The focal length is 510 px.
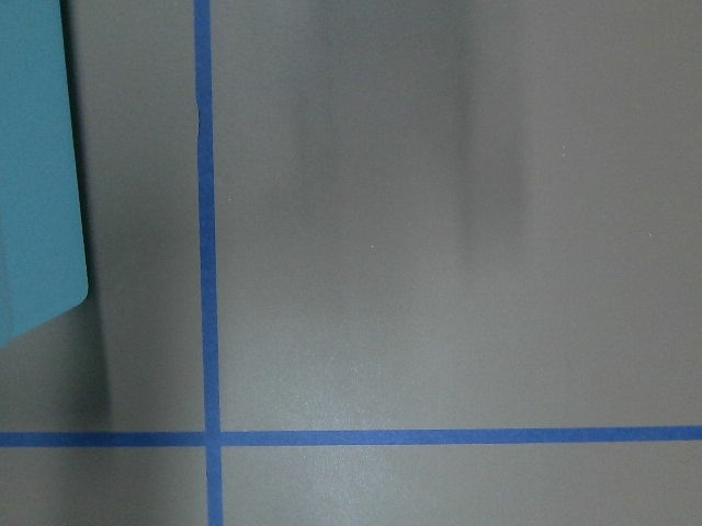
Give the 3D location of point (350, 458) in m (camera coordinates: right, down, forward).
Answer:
(0.000, 0.130, 0.333)

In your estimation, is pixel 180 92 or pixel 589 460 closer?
pixel 180 92

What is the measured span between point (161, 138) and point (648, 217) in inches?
12.31

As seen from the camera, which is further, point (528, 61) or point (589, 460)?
point (589, 460)

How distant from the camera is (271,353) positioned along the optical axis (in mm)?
327

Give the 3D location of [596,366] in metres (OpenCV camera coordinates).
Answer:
(0.161, 0.069, 0.332)

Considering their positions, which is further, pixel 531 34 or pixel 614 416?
pixel 614 416

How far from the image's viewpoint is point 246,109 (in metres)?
0.314

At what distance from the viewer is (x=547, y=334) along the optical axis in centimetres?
32.9

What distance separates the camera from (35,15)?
27.5 cm

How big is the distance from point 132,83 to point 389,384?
9.81 inches

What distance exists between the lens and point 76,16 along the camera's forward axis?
30.8 cm

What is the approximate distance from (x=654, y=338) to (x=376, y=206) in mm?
202

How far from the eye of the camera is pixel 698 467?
339 millimetres

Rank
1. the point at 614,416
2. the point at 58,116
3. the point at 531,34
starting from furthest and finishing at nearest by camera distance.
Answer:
the point at 614,416 → the point at 531,34 → the point at 58,116

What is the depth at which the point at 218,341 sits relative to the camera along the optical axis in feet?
1.068

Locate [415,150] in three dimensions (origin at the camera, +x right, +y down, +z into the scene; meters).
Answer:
(0.040, -0.070, 0.318)

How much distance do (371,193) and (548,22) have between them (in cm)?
15.2

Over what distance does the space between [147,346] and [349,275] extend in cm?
13.8

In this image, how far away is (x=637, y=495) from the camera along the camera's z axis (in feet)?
1.114

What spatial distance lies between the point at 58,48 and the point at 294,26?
5.50 inches

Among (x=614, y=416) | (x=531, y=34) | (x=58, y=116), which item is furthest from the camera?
(x=614, y=416)

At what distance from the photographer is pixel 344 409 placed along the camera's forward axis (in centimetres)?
33.1
